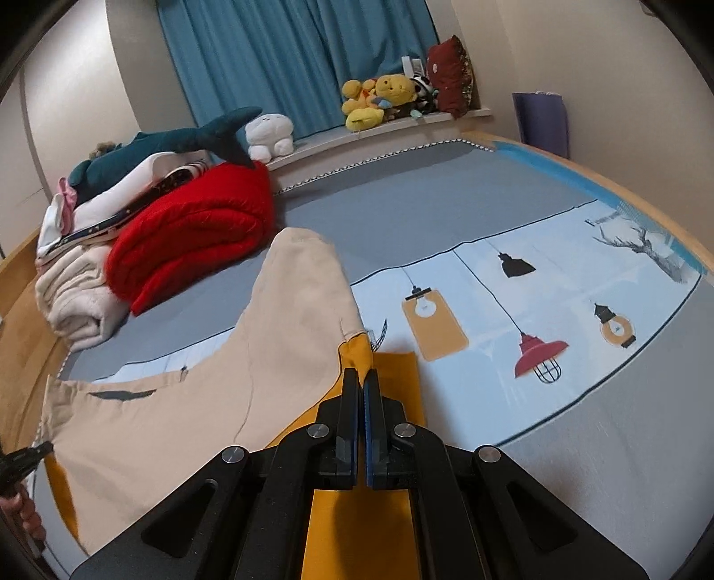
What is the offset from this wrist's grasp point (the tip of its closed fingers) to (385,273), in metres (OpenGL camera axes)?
(0.045, 0.087, -0.331)

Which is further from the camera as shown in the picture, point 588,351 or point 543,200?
point 543,200

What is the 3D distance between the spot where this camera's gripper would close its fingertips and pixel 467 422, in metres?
0.180

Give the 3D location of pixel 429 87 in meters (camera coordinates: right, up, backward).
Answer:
(0.322, 0.979, -0.936)

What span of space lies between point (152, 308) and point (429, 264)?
0.794 metres

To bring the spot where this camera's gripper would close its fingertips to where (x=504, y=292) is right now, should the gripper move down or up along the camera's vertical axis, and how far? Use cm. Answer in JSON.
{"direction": "up", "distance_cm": 5.2}

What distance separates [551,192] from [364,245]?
1.555 feet

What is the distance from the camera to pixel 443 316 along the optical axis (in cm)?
35.7

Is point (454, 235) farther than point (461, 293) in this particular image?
Yes

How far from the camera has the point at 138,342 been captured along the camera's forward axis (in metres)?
0.564

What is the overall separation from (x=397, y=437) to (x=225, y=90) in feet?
6.412

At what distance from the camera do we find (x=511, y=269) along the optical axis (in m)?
0.378

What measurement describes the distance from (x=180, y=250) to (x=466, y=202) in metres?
0.728

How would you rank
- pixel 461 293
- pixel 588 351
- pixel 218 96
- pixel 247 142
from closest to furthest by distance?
pixel 588 351, pixel 461 293, pixel 247 142, pixel 218 96

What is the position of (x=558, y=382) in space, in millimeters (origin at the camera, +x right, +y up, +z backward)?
(218, -87, -234)

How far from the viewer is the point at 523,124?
2.495 ft

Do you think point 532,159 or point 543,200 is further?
point 532,159

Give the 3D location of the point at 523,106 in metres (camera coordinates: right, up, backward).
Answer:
(0.628, 0.747, -0.702)

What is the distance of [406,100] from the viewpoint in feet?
3.121

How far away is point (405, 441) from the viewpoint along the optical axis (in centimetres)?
7.3

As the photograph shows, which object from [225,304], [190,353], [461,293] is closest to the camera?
[461,293]

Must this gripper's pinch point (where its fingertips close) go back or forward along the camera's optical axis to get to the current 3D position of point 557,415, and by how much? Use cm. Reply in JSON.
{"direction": "forward", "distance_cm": 8.0}

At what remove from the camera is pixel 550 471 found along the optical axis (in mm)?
172

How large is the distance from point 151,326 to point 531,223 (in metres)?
0.940

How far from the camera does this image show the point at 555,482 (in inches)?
6.40

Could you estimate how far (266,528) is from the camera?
1.60 inches

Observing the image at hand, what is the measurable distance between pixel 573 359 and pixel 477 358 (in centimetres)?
12.2
